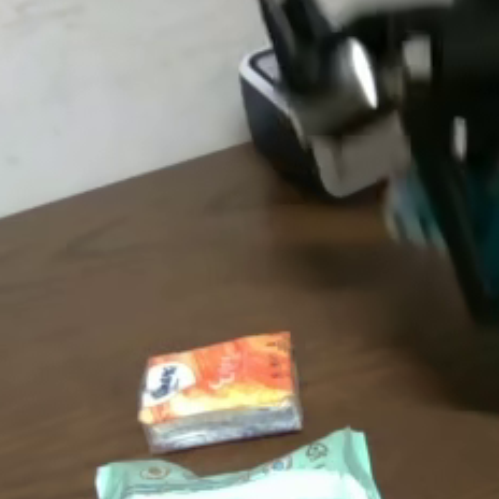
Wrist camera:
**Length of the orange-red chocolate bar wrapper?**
Around 74 mm long.

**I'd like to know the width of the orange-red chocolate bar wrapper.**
Something like 46 mm.

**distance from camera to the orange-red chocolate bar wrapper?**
Roughly 322 mm.

